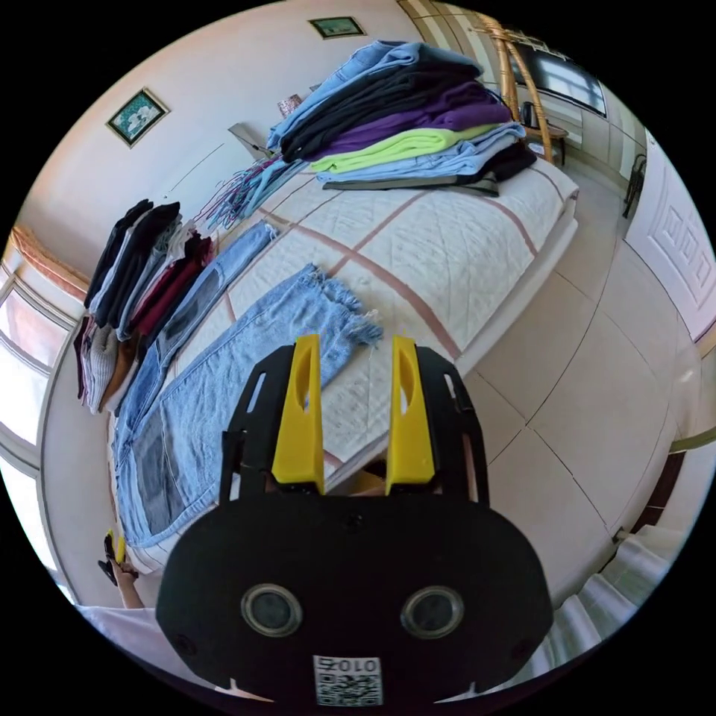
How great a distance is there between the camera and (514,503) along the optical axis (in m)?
0.588

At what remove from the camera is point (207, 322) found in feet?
1.202

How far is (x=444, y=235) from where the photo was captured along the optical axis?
0.222 meters

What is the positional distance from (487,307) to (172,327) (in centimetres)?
69.5

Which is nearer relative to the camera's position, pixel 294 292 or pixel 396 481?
pixel 396 481

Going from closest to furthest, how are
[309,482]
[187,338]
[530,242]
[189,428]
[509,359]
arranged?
1. [309,482]
2. [530,242]
3. [189,428]
4. [187,338]
5. [509,359]

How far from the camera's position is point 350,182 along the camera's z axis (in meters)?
0.351

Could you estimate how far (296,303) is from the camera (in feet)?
0.847

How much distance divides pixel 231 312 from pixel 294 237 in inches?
7.35

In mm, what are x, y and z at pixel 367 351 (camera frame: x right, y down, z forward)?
(9, -17, 228)

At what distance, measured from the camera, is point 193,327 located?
0.378 metres

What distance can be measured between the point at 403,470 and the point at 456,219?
0.302 meters

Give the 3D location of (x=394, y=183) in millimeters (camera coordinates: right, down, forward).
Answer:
(62, -325, 284)

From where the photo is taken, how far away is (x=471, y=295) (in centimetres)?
21.7

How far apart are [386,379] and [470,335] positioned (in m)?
0.119

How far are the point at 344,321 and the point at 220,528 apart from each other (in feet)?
0.673

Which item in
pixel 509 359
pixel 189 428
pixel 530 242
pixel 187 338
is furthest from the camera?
pixel 509 359

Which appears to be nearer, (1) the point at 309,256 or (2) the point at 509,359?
(1) the point at 309,256

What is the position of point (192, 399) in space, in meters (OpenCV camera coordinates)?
(-0.290, 0.056, 0.291)

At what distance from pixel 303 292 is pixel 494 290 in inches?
9.59

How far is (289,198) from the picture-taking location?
18.51 inches

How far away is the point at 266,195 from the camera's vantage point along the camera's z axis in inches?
22.68

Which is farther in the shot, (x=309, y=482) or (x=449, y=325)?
(x=449, y=325)
